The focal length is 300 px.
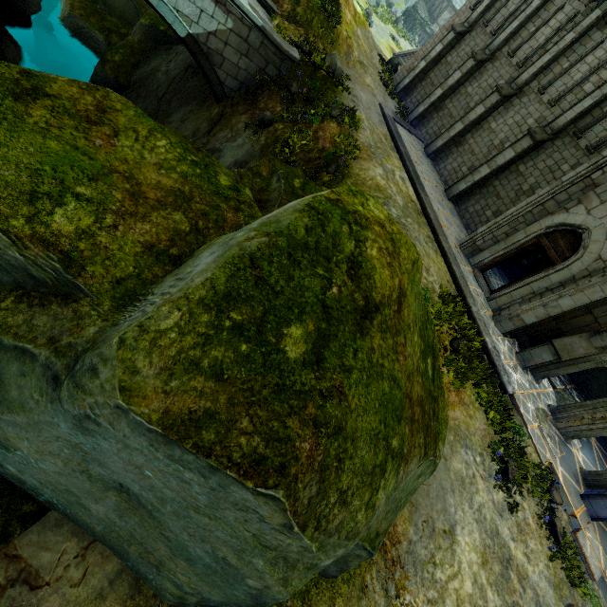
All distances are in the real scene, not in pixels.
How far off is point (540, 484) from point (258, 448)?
10.6 meters

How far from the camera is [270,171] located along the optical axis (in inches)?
390

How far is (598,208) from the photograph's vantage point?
10.6 metres

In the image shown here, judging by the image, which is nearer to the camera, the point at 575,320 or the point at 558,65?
the point at 575,320

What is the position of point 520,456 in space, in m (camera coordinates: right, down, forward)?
(6.36, 4.49, 8.91)

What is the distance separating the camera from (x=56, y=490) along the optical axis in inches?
122

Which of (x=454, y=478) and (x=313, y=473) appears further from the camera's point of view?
(x=454, y=478)

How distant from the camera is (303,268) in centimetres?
266

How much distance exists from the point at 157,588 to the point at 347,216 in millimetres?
4546

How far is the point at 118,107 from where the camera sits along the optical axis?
152 inches

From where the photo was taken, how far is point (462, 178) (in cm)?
1614

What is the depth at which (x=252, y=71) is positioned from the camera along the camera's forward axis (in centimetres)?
1301

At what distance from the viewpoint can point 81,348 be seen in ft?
8.03

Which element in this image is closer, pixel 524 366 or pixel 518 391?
pixel 518 391

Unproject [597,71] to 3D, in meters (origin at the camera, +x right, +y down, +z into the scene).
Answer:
(12.51, -9.89, 12.94)

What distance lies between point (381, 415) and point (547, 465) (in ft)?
35.5

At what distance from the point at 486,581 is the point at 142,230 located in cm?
935

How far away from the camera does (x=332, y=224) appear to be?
113 inches

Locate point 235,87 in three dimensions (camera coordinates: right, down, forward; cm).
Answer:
(-301, -957, 1346)

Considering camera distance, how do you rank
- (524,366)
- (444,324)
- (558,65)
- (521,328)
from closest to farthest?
(444,324), (524,366), (521,328), (558,65)

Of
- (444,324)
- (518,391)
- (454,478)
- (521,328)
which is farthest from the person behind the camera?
(521,328)

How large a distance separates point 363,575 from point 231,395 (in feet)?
16.3

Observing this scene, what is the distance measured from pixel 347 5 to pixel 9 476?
82.5ft
